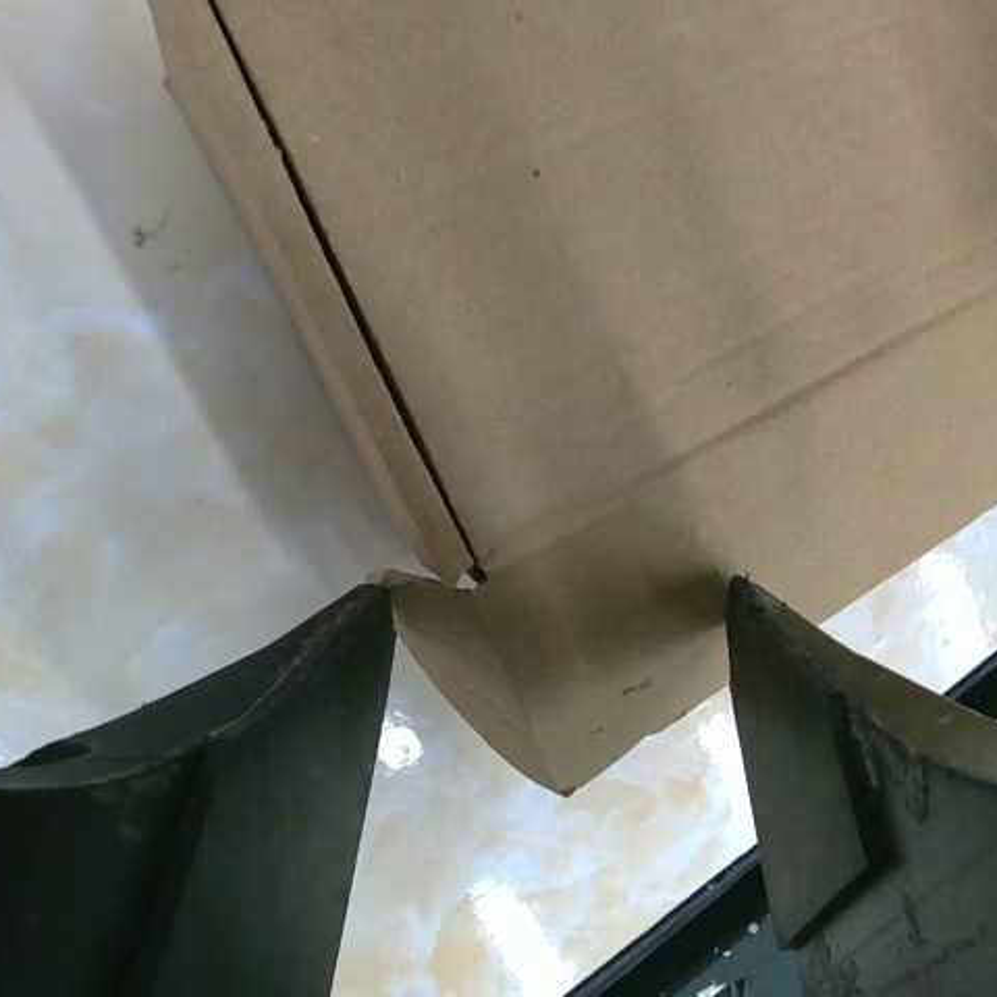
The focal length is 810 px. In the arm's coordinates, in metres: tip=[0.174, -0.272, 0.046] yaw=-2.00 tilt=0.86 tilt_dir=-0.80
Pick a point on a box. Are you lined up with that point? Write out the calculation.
Box: pixel (676, 295)
Spot straight below the gripper: (555, 604)
Offset right in the image ≈ 0.013 m
Offset up in the image ≈ 0.053 m
Image right, in the arm's axes = (cos(yaw), sin(yaw)) = (cos(-2.00), sin(-2.00)) = (-0.416, -0.909)
Image up, in the arm's axes = (-sin(yaw), cos(yaw)) = (0.909, -0.416)
Move = offset right * image right + offset up * image up = 0.013 * (-0.416, -0.909) + 0.053 * (0.909, -0.416) = (0.043, -0.034) m
Target = tip + move = (0.174, -0.272) + (0.043, -0.034) = (0.217, -0.306) m
Distance to move = sqrt(0.043^2 + (-0.034)^2) = 0.055 m
Lined up (within 0.02 m)? 0.055 >= 0.02, so no
